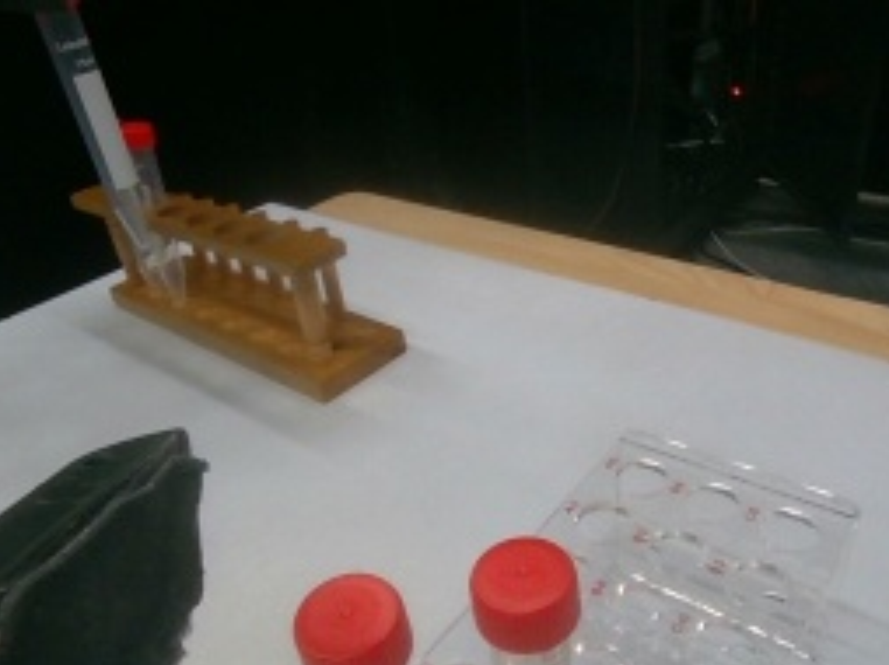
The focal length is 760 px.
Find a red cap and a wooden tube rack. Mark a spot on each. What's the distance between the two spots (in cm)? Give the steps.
Red cap: at (523, 579), depth ~ 14.4 cm
Wooden tube rack: at (264, 313), depth ~ 49.5 cm
Difference in the image plane ~ 17.8 cm
Depth difference = 49.5 - 14.4 = 35.1 cm
Total distance = sqrt(difference in the image plane**2 + depth difference**2) = sqrt(17.8**2 + 35.1**2) = 39.4 cm
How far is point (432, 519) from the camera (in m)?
0.343
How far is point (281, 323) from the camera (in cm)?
48.0
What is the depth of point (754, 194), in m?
2.132
